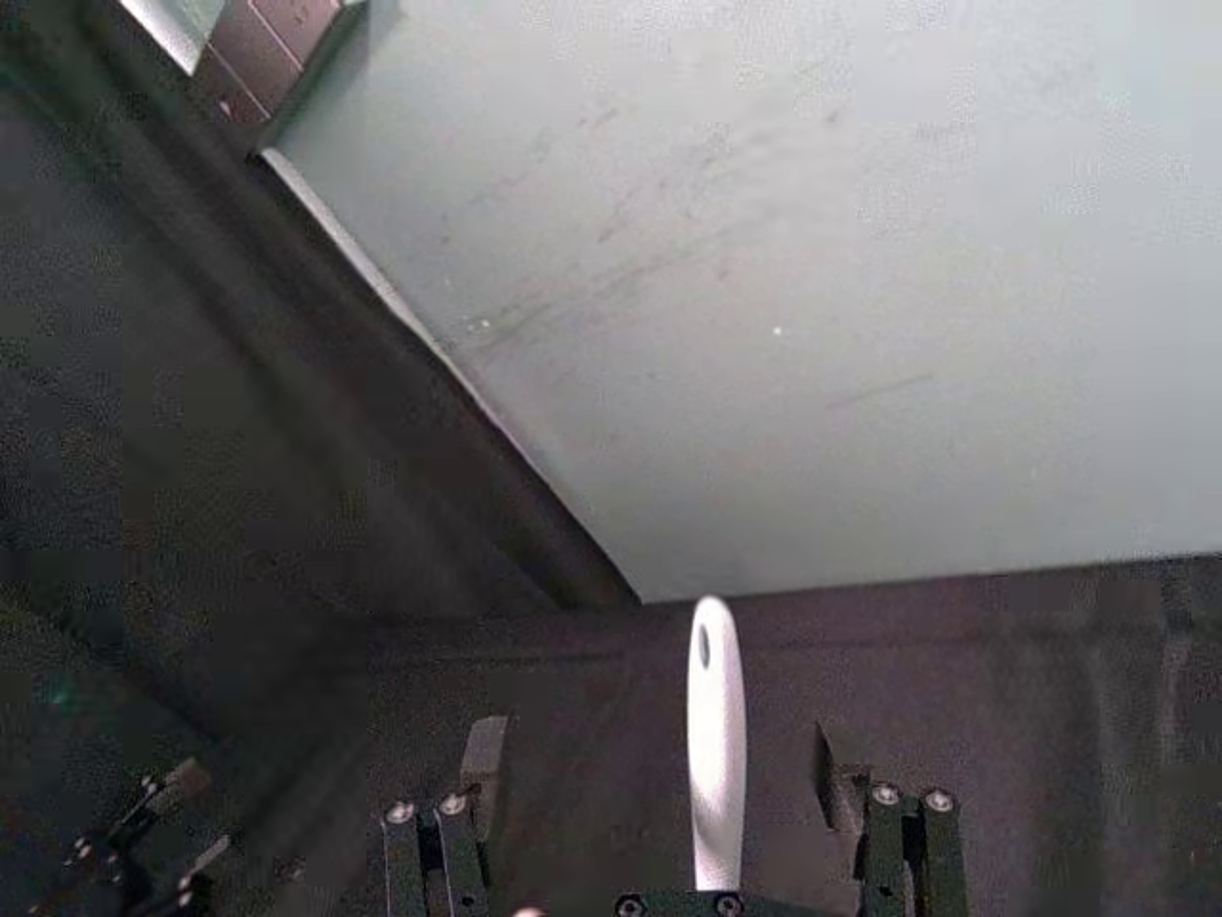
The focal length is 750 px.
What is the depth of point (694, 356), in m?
0.759
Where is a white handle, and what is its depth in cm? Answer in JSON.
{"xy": [715, 667], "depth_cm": 16.3}
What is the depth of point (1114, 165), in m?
0.492
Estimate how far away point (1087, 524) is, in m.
0.675
